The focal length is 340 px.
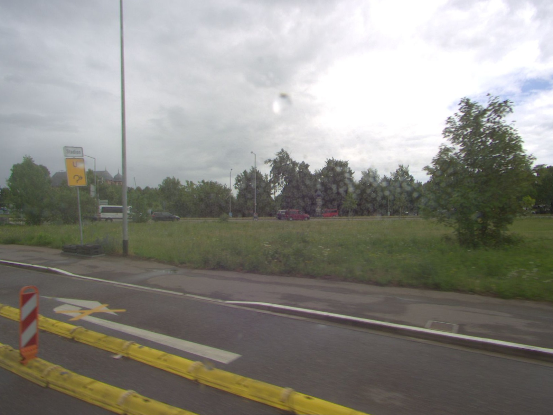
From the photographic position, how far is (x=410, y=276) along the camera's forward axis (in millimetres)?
6914

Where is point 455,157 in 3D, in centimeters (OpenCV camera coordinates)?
(687, -185, 1277)

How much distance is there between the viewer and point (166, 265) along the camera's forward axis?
975cm

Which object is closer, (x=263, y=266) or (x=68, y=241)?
(x=263, y=266)

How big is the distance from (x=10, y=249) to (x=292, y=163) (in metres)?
41.3

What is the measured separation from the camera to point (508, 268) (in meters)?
7.80

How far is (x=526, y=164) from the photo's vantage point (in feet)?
34.9

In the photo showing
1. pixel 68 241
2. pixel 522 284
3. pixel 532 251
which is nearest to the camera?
pixel 522 284

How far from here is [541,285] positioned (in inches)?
226

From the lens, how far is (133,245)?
12.8 metres

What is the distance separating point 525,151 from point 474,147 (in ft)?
6.92

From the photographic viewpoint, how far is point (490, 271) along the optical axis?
6850 mm

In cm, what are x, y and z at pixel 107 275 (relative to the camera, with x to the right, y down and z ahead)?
(-415, 161, 852)

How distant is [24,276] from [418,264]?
9.25 metres

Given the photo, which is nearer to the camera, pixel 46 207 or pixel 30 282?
pixel 30 282

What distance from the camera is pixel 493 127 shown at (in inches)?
460

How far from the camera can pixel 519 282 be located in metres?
5.98

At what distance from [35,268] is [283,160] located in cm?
4227

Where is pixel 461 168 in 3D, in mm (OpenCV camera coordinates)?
(7385, -1509, 13288)

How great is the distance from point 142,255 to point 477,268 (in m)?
9.31

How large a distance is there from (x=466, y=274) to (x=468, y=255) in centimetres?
320

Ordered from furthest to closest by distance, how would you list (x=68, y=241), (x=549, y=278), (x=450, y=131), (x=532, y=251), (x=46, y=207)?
(x=46, y=207)
(x=68, y=241)
(x=450, y=131)
(x=532, y=251)
(x=549, y=278)
